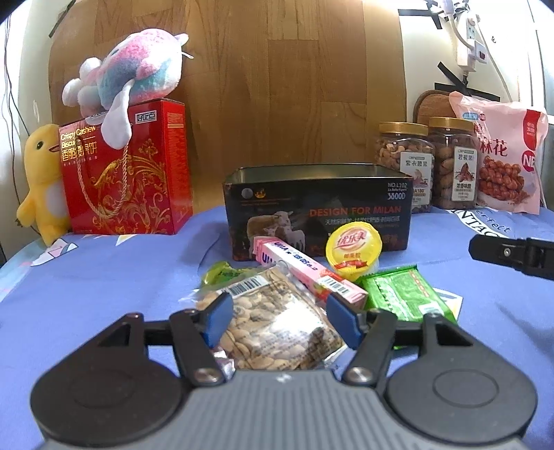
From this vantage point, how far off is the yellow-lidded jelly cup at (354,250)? 201 mm
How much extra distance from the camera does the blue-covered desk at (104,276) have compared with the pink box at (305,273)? 33 mm
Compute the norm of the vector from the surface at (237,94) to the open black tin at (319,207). 283 mm
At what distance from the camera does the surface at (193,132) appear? 414 mm
